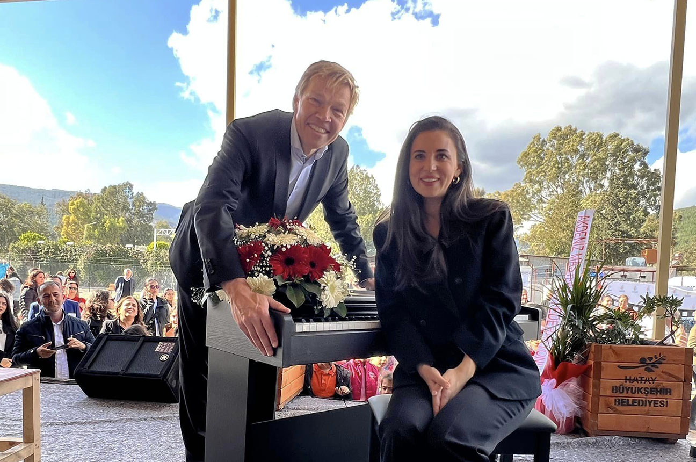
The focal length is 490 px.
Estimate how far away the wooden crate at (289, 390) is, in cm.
316.8
